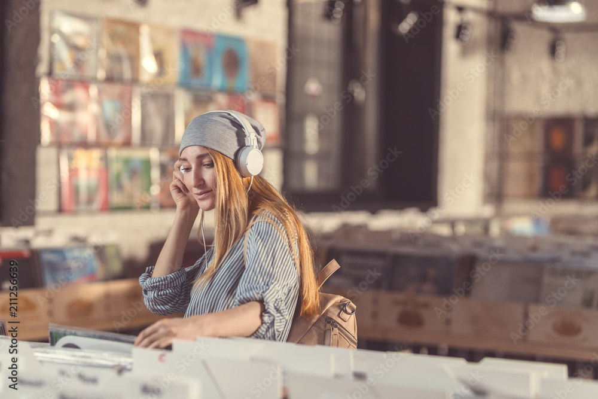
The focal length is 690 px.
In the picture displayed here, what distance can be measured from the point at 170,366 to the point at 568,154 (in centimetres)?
750

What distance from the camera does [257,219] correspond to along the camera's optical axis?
1.50 meters

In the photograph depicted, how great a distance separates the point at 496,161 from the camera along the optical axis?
8023 millimetres

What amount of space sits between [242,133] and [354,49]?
5447mm

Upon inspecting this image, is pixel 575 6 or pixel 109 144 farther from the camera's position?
pixel 575 6

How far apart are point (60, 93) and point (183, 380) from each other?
10.9 feet

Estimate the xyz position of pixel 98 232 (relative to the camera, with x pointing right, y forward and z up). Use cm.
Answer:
(-118, 404, -20)

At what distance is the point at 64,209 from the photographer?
410cm

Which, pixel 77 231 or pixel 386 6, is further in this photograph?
pixel 386 6

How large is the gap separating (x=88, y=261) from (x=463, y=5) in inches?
200

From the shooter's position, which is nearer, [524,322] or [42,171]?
[524,322]

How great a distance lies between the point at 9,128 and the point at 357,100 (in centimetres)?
373

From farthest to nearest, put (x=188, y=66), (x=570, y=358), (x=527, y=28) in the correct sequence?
(x=527, y=28) > (x=188, y=66) > (x=570, y=358)

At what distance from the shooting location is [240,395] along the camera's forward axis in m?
1.11

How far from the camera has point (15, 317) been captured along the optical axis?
3.27m

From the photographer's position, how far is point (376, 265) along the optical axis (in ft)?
12.4

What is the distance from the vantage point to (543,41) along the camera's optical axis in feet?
26.1

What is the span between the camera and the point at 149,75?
446 centimetres

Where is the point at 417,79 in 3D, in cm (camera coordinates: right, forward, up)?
(125, 722, 126)

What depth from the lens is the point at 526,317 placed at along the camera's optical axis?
3287mm

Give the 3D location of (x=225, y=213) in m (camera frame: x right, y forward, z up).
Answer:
(-0.16, 1.53, -0.03)

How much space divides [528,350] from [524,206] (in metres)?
5.06

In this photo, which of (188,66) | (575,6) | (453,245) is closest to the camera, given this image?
(453,245)
